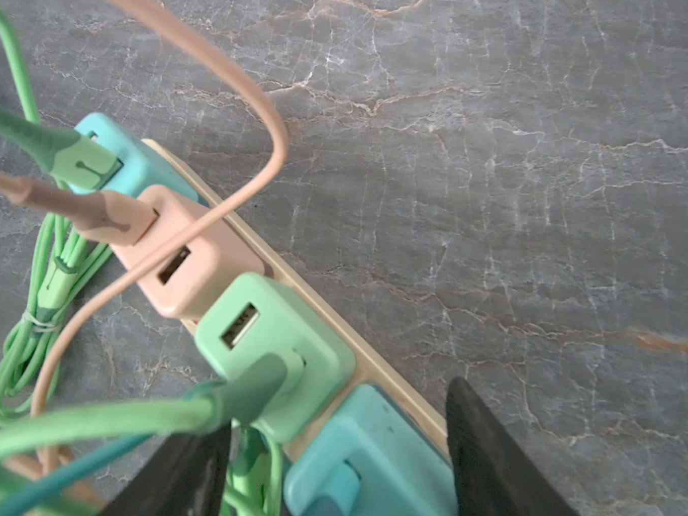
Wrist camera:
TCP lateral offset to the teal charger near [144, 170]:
Left 67 millimetres
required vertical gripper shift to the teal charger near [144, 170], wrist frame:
Up 46 millimetres
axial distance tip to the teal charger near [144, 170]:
50 millimetres
